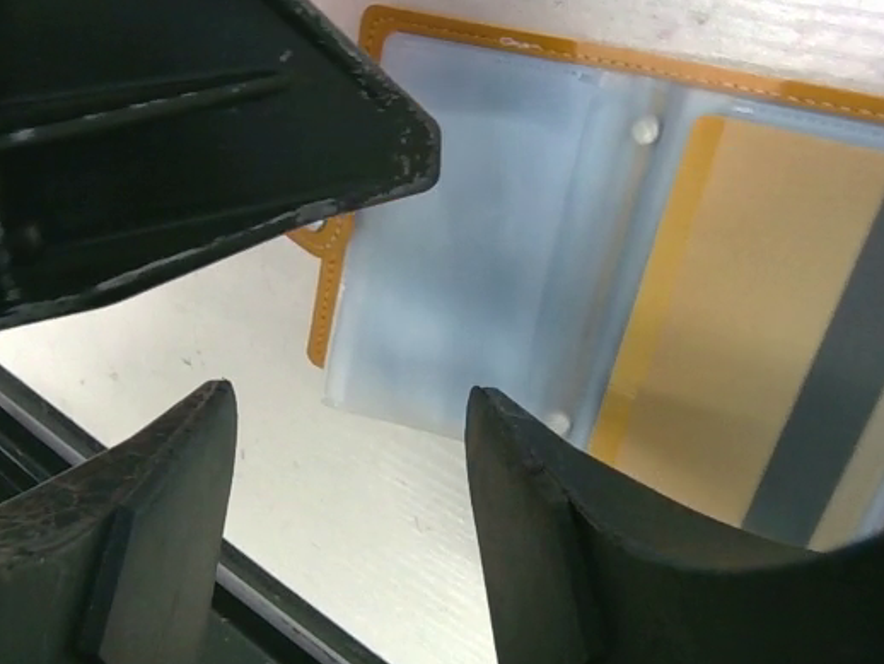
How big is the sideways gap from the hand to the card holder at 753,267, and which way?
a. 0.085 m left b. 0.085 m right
b
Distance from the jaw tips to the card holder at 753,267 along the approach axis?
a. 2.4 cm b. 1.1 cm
a
